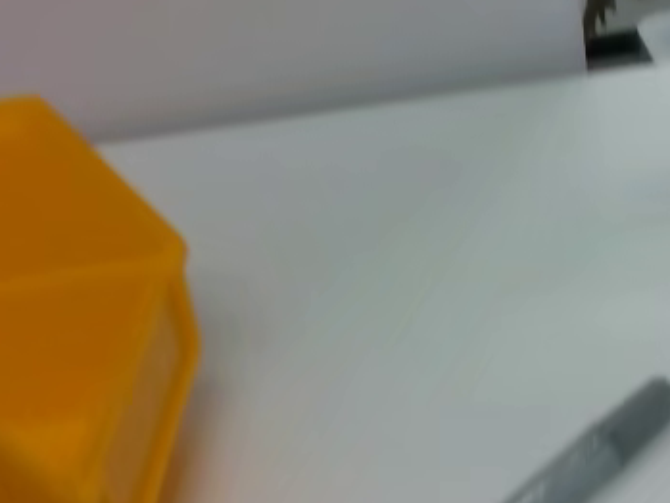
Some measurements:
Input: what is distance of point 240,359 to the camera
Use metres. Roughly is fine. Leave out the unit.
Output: 0.45
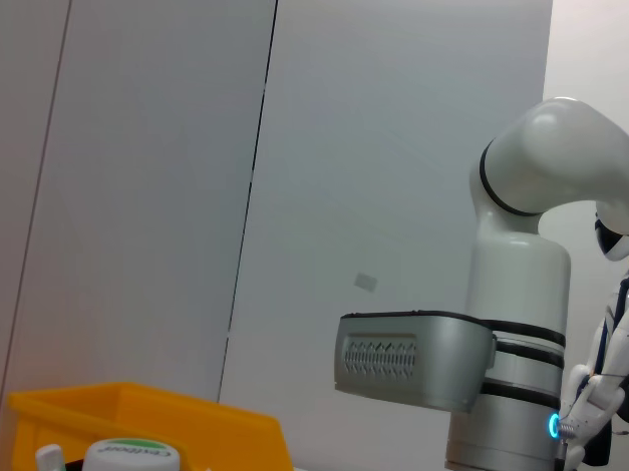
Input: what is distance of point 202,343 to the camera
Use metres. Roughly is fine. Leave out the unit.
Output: 0.86
